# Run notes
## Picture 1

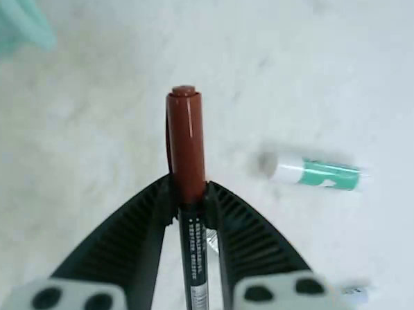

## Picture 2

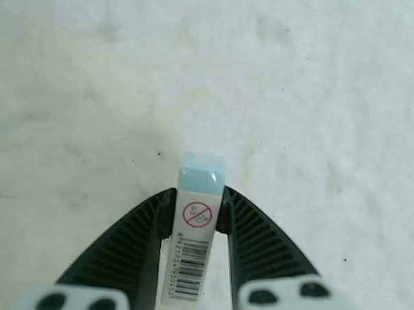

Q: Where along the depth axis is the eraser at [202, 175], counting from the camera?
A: Maybe 121 mm.
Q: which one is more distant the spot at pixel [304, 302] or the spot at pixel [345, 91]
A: That's the spot at pixel [345, 91].
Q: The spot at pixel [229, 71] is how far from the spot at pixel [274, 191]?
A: The distance is about 74 mm.
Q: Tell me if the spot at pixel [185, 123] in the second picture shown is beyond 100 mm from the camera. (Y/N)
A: Y
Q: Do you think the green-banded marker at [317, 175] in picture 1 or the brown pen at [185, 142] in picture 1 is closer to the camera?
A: The brown pen is nearer.
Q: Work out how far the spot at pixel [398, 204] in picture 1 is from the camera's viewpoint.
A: Estimated at 280 mm.
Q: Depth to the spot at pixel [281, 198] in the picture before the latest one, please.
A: Roughly 252 mm.
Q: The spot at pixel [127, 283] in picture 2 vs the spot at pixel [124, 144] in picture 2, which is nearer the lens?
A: The spot at pixel [127, 283] in picture 2 sits closer.
